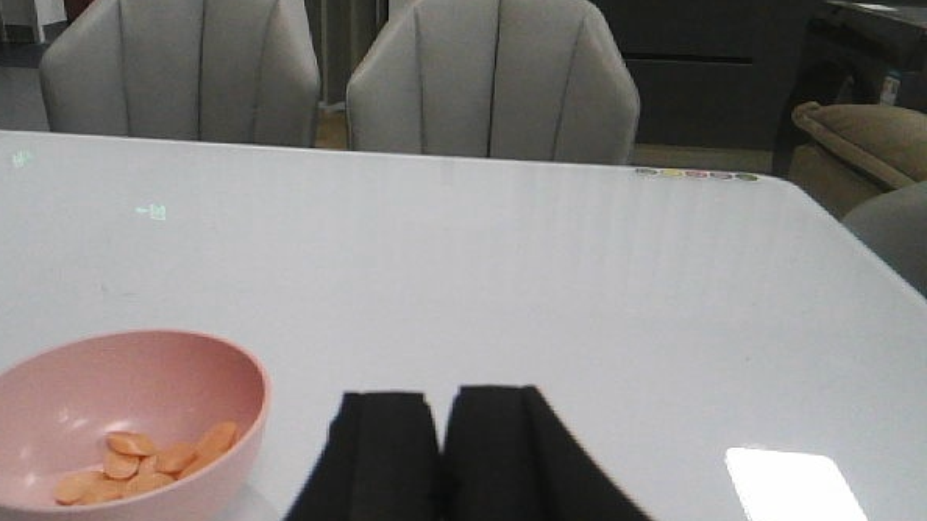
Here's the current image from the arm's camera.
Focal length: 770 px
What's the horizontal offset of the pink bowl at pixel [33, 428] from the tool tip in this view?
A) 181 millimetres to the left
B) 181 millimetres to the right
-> A
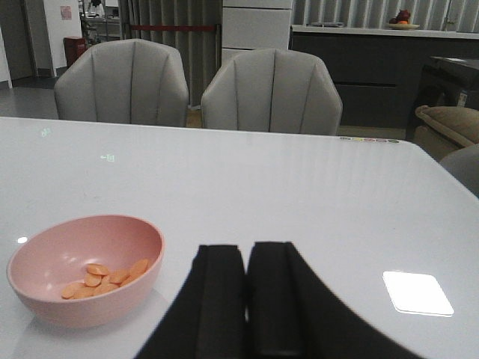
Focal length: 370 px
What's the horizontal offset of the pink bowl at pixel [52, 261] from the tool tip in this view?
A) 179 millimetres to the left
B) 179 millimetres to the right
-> A
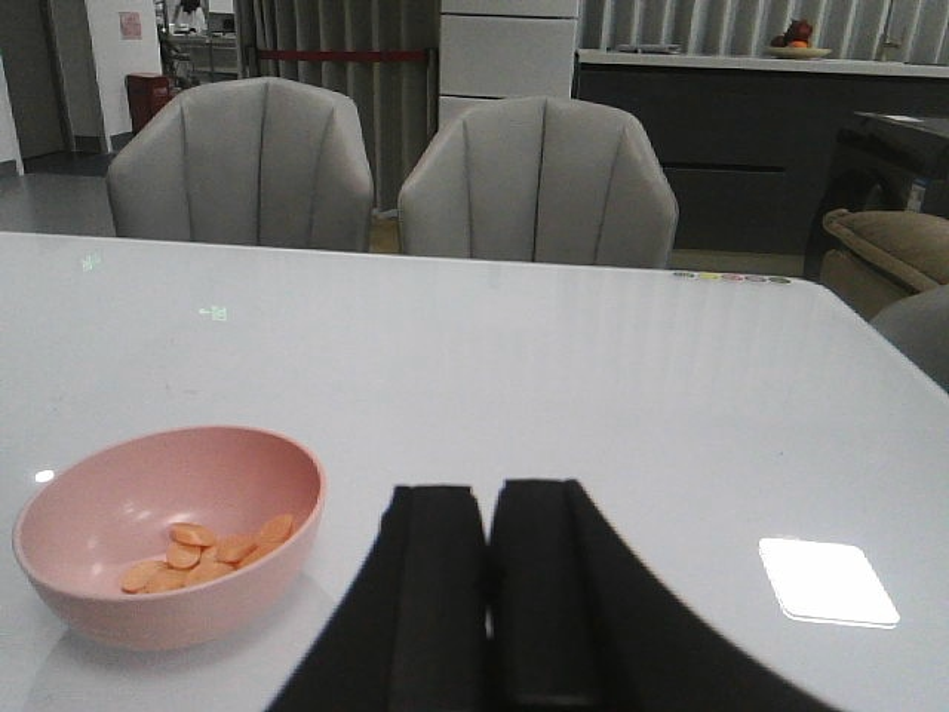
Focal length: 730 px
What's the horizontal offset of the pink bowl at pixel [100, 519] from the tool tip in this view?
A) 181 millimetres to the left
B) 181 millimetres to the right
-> A
